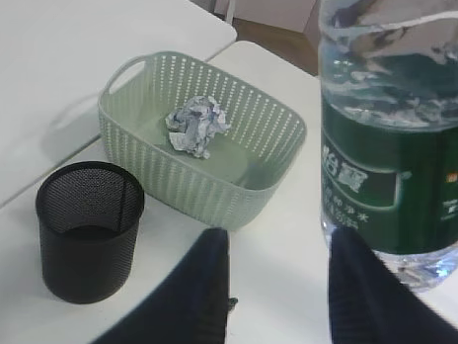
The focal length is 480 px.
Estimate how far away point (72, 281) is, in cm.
41.4
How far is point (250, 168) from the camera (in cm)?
61.3
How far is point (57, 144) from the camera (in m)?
0.56
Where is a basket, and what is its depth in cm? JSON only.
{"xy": [223, 190], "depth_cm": 47.4}
